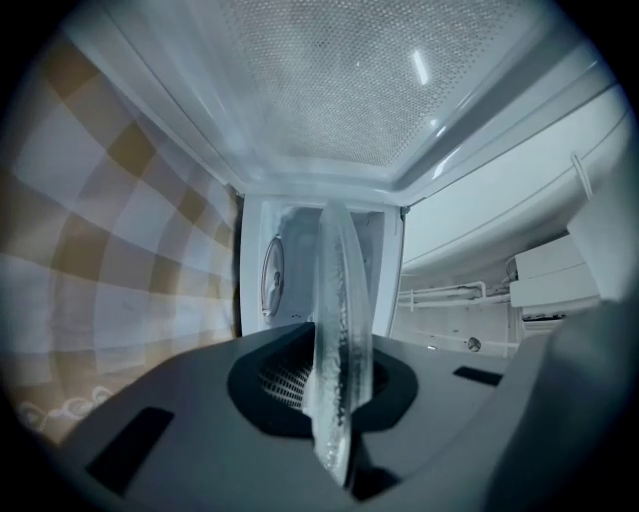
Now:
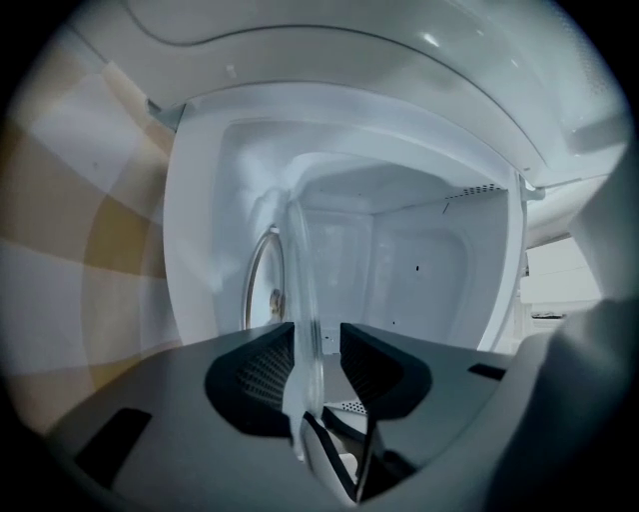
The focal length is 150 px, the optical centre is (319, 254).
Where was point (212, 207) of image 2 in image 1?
[260, 227]
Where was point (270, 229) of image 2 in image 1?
[275, 236]
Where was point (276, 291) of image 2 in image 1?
[277, 272]
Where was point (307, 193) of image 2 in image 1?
[298, 215]
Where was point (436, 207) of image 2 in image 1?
[365, 223]
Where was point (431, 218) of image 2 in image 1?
[365, 229]
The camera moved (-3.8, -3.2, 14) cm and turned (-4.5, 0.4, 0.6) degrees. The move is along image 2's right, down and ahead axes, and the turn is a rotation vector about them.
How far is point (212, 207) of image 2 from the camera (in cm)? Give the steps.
Same point in image 1: (260, 227)
Lens distortion: too large to triangulate
Depth by eye ≈ 5.2 cm
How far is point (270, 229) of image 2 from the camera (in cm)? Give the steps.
Same point in image 1: (275, 236)
Lens distortion: small
Corrected for the turn = (275, 236) rotated by (4.5, -0.4, -0.6) degrees = (273, 224)
Parallax in y = 224 - 229 = -5 px, too small to triangulate
Depth by eye ≈ 16.2 cm
